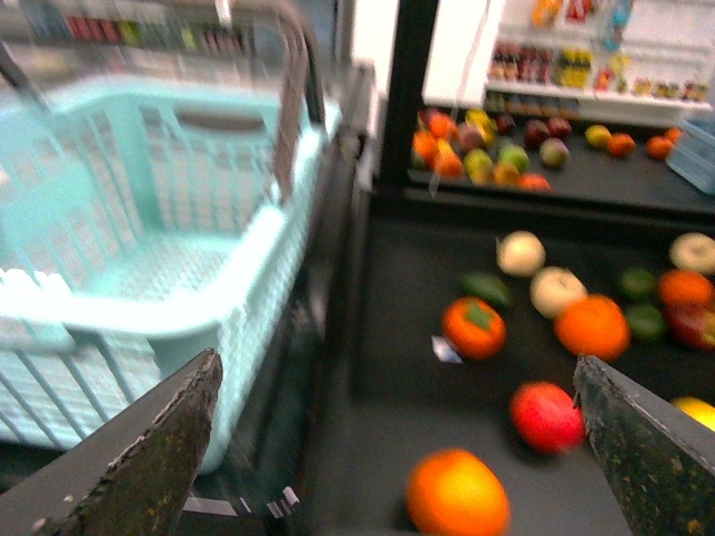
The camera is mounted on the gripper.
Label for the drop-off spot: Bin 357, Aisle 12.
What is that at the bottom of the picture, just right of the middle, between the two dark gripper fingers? A round orange fruit-like object
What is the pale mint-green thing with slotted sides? It is an empty plastic basket.
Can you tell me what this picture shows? It shows a pale green basket beside a dark surface with colorful fruit-like items scattered on it, with more items and stocked shelves in the background.
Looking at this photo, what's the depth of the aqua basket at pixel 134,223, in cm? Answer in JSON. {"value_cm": 51.5}
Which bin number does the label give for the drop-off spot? The label gives bin number 357.
